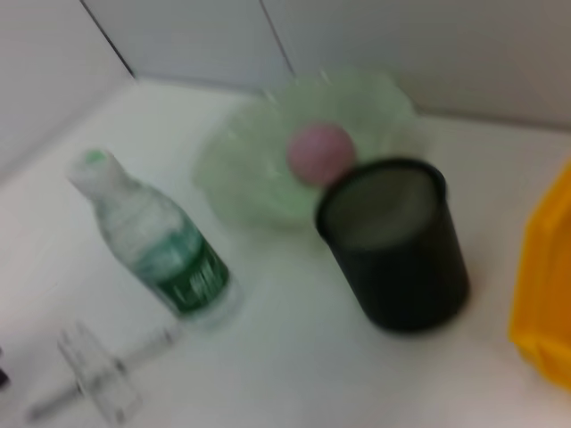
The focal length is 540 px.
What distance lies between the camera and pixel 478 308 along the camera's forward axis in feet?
1.205

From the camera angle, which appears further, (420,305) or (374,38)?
(374,38)

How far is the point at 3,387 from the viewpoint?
48.5 cm

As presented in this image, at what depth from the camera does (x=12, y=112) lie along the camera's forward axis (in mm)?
819

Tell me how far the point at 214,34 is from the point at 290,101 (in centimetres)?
18.1

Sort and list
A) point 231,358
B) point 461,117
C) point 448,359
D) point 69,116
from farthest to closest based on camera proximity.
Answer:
1. point 69,116
2. point 461,117
3. point 231,358
4. point 448,359

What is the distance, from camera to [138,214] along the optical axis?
0.374m

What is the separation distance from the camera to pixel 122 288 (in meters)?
0.516

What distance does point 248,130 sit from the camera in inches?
22.45

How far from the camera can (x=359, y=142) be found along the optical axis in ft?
1.697

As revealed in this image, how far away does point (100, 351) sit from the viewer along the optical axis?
470mm

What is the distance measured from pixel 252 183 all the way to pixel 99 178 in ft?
0.615

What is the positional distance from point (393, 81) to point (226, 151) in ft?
0.599

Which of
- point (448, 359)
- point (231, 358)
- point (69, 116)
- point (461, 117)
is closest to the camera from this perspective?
point (448, 359)

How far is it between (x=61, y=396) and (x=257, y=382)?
0.600 ft

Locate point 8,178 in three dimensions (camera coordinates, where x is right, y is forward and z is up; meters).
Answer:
(-0.397, 0.766, 0.051)

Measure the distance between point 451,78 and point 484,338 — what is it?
259mm

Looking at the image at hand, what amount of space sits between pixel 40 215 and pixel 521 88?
55.1cm

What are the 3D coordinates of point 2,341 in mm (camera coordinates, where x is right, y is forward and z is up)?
(-281, 531, -124)

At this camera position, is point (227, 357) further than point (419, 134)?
No

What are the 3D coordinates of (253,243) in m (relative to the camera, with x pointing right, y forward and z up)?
(-0.034, 0.489, -0.026)

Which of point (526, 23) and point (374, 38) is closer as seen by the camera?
point (526, 23)

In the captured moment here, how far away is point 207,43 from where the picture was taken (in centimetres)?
71.1
